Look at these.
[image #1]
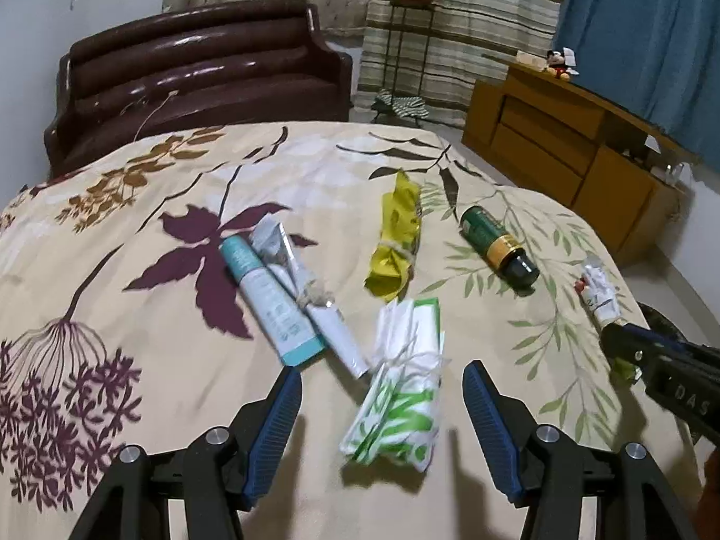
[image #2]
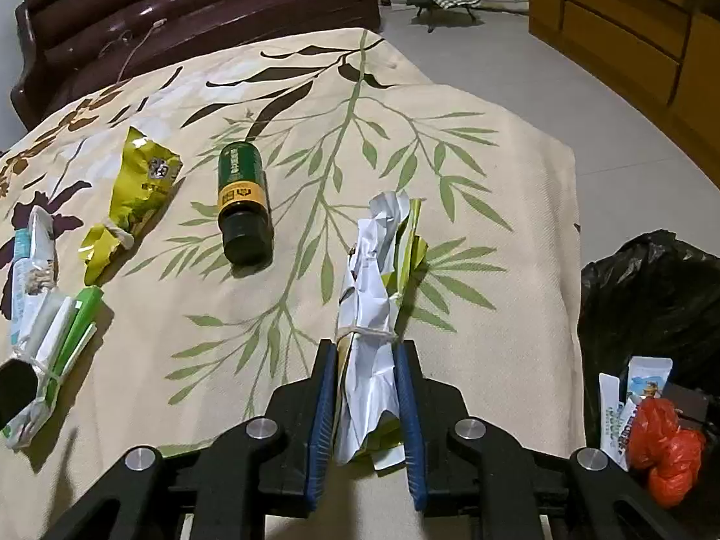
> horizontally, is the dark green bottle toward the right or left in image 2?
left
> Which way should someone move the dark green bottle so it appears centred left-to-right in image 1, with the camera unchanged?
left
